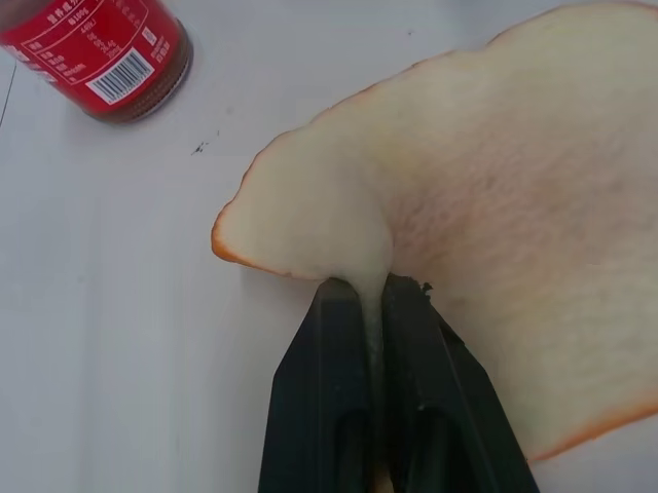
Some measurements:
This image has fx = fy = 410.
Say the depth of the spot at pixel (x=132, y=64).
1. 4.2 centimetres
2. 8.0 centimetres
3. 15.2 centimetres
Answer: 3
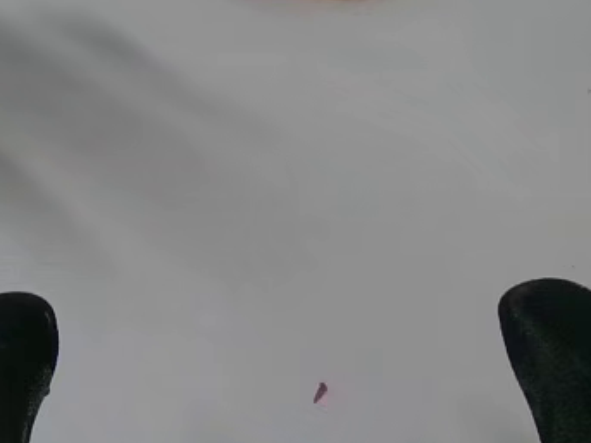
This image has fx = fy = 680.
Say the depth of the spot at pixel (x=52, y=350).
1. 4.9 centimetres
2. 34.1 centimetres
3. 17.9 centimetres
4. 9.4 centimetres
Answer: 4
